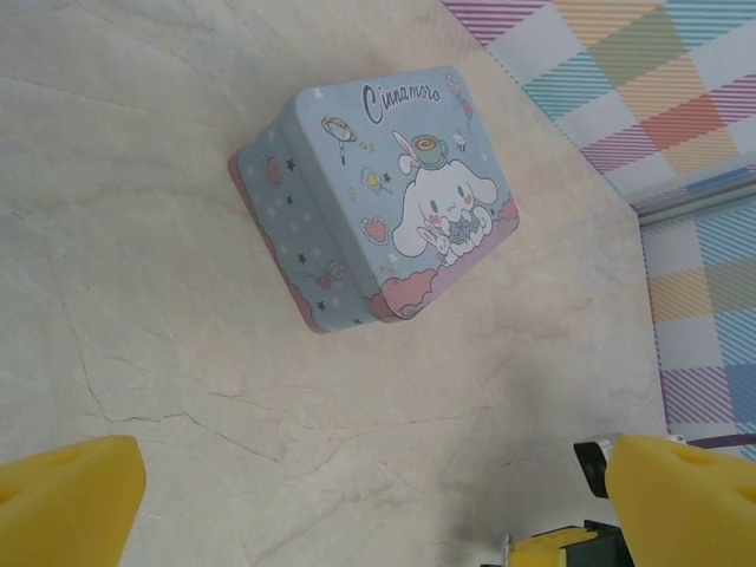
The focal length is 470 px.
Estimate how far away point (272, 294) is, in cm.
27.8
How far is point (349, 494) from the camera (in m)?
0.284
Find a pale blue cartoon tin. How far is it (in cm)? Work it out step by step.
Location: (373, 188)
Opposite edges: (327, 87), (433, 298)
Span in the image = √((433 − 327)² + (298 − 87)²) = 236 px
Actual span ≈ 12.6 cm
Distance = focal length × actual span / span in the image = 470 × 12.6 / 236 = 25.1 cm
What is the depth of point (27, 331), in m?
0.192
